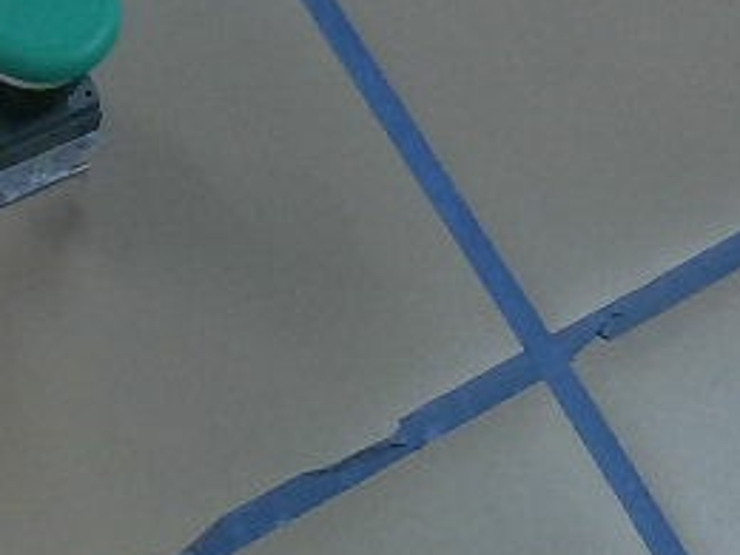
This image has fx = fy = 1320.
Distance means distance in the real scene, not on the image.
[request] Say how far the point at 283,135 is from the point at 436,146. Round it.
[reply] ~5cm.
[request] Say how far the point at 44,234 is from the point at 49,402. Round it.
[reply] ~5cm.
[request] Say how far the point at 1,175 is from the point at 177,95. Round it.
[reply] ~7cm.
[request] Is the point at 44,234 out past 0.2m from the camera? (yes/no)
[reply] Yes.
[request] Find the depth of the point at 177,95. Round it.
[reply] ~39cm.
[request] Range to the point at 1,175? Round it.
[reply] ~34cm.
